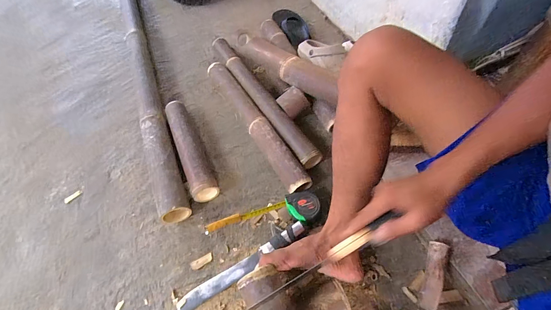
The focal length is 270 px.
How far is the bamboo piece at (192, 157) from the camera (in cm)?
79.8
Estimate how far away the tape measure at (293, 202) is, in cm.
66.3
